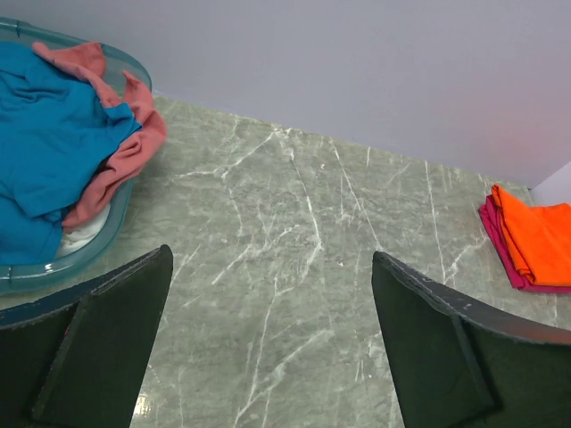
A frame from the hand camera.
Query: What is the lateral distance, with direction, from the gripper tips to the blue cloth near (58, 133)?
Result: left by 22.8 centimetres
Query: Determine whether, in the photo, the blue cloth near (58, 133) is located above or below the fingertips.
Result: above
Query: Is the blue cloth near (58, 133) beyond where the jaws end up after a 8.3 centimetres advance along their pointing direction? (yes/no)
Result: yes
